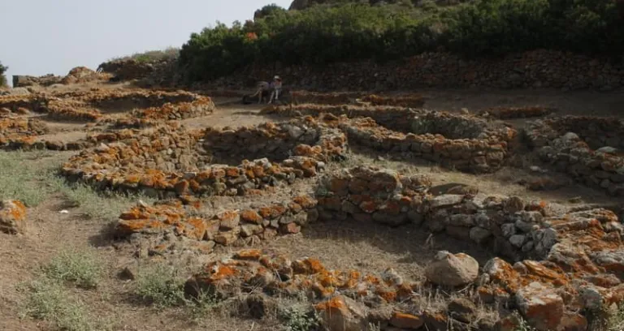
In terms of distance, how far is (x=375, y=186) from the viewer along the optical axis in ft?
24.5

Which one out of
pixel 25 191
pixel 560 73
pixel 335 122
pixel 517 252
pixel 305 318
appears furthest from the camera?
pixel 560 73

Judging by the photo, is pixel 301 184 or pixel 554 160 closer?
pixel 301 184

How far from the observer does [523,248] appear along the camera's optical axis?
5.98 metres

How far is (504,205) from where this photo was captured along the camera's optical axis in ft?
21.2

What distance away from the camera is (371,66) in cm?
2192

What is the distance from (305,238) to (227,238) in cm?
111

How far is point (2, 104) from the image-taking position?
18.3 m

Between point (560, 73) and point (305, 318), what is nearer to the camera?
point (305, 318)

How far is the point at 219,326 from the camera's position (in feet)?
13.7

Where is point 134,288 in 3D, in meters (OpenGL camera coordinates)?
(-1.51, -1.05, -4.80)

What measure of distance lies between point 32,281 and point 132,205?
8.64 feet

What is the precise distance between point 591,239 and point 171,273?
12.8 ft

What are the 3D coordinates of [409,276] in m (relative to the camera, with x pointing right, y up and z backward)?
(1.01, -1.14, -5.80)

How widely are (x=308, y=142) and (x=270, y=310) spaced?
268 inches

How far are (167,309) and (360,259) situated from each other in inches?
98.5

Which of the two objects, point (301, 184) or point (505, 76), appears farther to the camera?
point (505, 76)

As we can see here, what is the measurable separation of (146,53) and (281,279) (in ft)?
99.8

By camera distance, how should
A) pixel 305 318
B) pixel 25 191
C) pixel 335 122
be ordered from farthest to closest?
pixel 335 122, pixel 25 191, pixel 305 318

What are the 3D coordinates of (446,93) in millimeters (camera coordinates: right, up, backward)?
(4580, 2449, -19234)

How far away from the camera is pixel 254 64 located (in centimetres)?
2503

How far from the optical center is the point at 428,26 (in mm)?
21594

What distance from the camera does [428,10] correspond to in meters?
29.3
